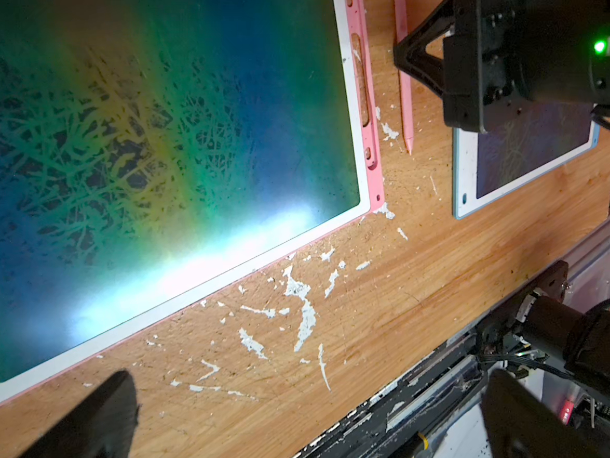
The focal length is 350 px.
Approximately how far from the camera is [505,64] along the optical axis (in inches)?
6.86

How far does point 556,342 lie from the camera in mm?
426

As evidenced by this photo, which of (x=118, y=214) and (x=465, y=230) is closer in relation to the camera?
(x=118, y=214)

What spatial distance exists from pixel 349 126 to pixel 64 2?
17.3 cm

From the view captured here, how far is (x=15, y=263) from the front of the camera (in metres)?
0.170

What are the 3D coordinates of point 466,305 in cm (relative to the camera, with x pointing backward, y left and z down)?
(-40.5, -18.4, 8.0)

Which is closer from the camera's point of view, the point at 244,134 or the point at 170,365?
the point at 244,134

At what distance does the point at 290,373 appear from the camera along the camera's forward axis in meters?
0.292

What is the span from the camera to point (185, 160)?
195mm

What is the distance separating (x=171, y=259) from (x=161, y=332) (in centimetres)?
4.6

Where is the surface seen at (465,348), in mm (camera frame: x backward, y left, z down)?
(-439, -196, 133)

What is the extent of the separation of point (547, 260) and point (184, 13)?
1.717 feet

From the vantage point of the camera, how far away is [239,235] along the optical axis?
8.95 inches

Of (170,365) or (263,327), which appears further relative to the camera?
(263,327)

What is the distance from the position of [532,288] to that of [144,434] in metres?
0.474

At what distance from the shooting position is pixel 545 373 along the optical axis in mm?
570

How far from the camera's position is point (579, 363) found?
0.403 meters

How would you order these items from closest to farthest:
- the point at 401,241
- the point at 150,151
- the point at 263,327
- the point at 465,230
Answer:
the point at 150,151
the point at 263,327
the point at 401,241
the point at 465,230

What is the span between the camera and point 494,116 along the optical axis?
0.598 feet

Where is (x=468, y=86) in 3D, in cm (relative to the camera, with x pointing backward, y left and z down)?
(-17.5, -8.5, -7.0)

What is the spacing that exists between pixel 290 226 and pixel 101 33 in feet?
0.488

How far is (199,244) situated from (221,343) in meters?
0.073

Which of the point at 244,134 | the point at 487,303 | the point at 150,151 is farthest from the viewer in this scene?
the point at 487,303
